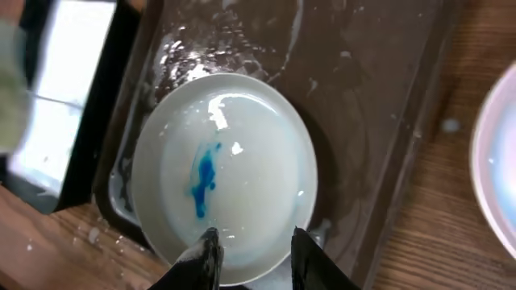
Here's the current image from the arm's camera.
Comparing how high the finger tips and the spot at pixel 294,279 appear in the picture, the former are higher.
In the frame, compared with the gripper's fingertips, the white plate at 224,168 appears higher.
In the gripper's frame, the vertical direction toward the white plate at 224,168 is down.
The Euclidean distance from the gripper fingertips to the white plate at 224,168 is 15.4 centimeters.
